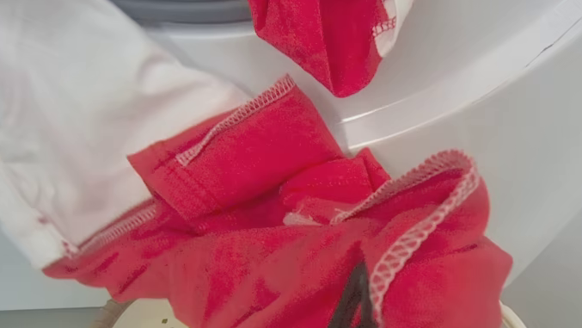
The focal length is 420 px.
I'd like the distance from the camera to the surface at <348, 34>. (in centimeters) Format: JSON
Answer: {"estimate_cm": 16.4}
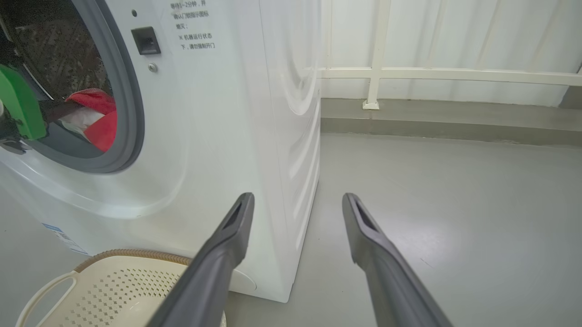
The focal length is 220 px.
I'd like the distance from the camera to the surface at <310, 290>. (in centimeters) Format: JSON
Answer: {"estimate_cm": 43.9}
